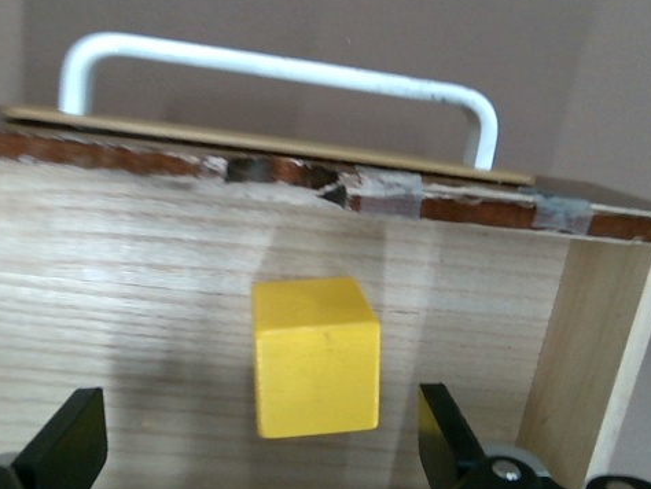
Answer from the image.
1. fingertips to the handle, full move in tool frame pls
2.4in left, then 4.4in up, then 1.4in forward
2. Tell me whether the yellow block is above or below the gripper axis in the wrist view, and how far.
0.3in up
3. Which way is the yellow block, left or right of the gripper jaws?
Right
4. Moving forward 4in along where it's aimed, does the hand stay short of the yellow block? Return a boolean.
False
